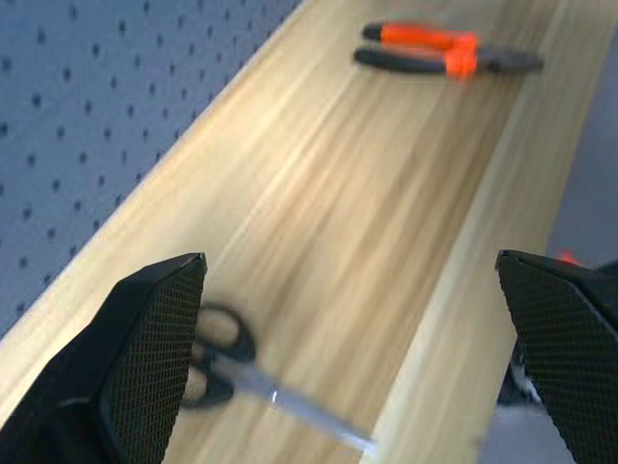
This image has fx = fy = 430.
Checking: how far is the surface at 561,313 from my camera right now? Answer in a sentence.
The camera is 7.9 centimetres from the surface at 561,313.

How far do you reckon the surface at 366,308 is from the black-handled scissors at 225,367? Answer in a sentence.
My estimate is 9.7 centimetres.

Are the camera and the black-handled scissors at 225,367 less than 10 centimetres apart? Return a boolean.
False

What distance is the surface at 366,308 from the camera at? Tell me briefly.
Approximately 28.7 centimetres.

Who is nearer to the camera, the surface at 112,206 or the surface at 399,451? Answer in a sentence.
The surface at 399,451 is nearer.

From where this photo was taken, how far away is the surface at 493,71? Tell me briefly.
Depth: 35.9 centimetres.

